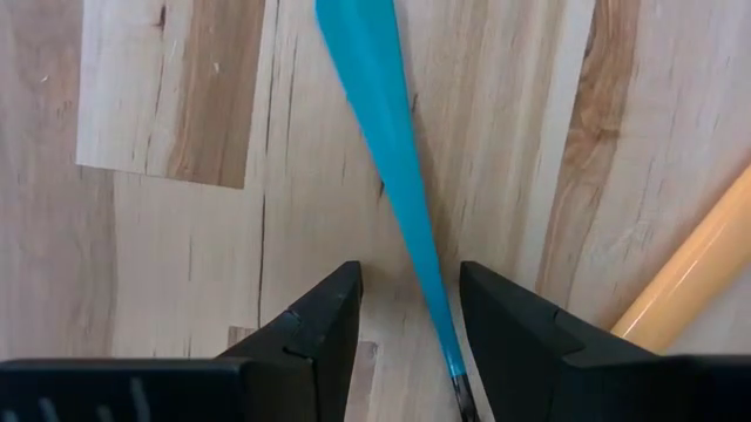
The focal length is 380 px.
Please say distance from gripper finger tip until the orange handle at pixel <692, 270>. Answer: Something like 0.081 meters.
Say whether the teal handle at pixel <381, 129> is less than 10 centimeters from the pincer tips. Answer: Yes.
